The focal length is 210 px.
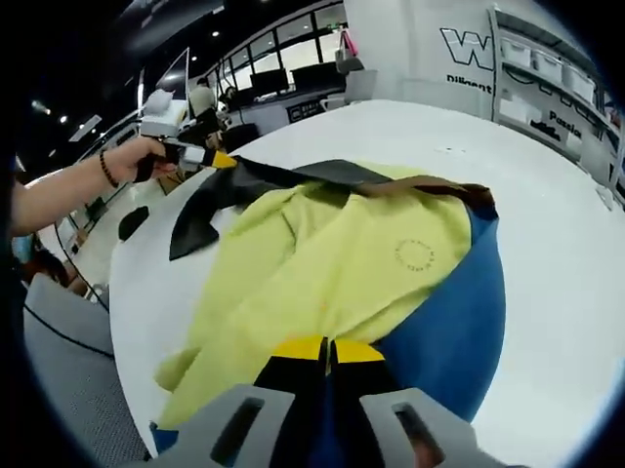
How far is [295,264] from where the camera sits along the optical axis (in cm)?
14.7

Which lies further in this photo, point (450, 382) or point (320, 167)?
point (320, 167)

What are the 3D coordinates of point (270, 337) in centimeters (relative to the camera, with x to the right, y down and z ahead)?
(-3.3, 5.6, 11.1)

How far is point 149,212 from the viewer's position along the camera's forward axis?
344 millimetres

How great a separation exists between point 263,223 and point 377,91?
2.09m

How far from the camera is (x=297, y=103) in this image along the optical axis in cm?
169.8

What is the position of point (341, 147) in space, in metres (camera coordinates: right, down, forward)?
(0.030, -0.173, 0.343)

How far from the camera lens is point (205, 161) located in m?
0.25

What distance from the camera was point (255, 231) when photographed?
19.8 centimetres

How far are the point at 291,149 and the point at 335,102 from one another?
194.9 cm

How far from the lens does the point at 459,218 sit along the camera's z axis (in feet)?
0.51

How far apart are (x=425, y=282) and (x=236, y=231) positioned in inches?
7.05

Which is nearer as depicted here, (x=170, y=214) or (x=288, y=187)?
(x=288, y=187)

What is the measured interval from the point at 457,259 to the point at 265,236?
17.0 centimetres

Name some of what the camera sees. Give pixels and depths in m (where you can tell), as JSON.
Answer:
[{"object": "yellow-green garment", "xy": [322, 263], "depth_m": 0.145}, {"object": "blue template", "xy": [459, 312], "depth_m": 0.104}, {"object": "white table", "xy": [566, 244]}, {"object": "black sleeve", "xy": [229, 190], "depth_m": 0.265}]

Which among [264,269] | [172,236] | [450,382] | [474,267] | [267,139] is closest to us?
[450,382]

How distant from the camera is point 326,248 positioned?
6.02 inches

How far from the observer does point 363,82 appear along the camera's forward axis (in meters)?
1.57
